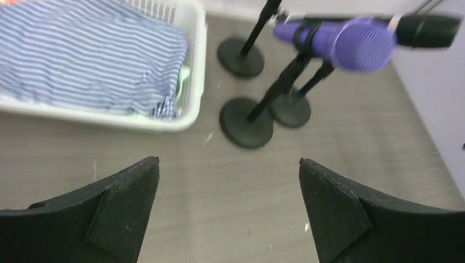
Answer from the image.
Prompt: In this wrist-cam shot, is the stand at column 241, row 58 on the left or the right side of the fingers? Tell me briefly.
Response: Right, that's it.

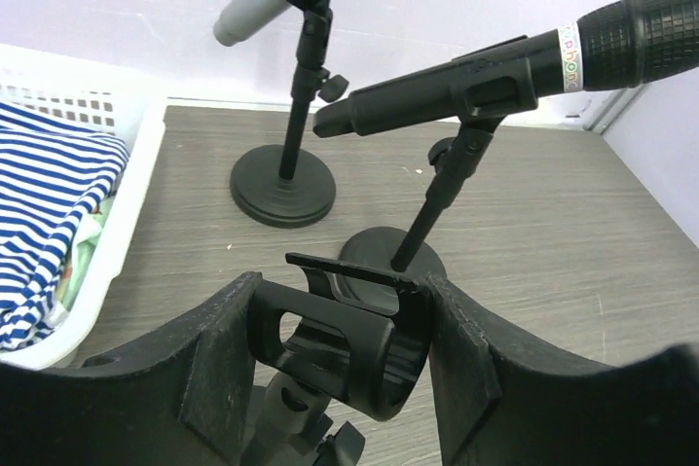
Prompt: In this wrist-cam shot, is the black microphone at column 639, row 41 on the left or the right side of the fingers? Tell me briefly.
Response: Right, that's it.

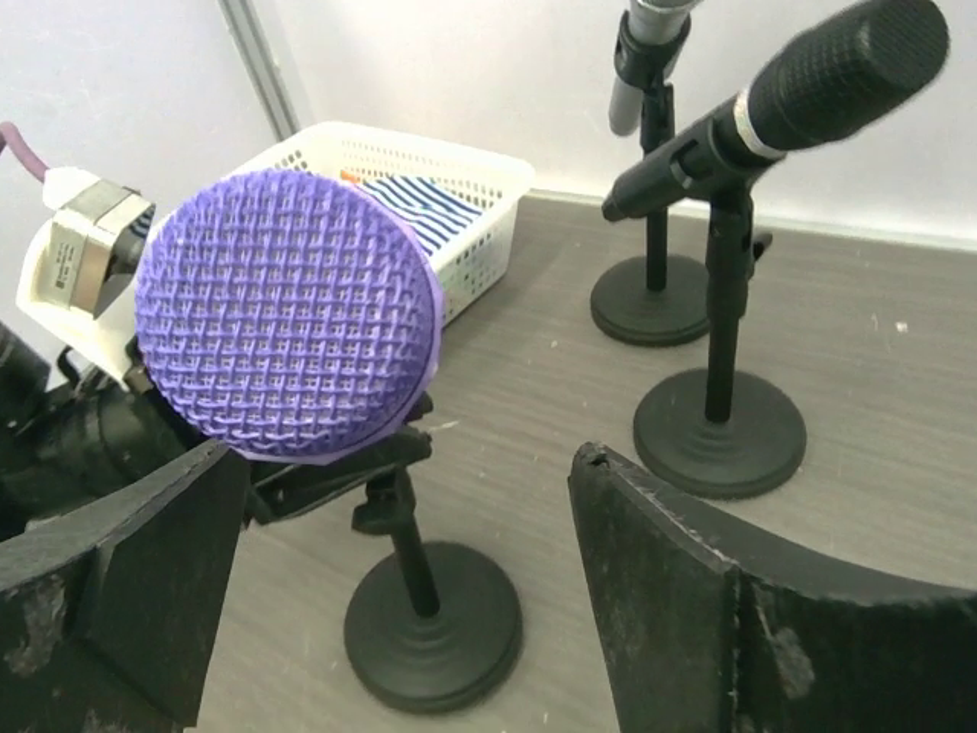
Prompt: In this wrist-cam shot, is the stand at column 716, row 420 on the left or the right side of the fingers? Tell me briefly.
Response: Right, that's it.

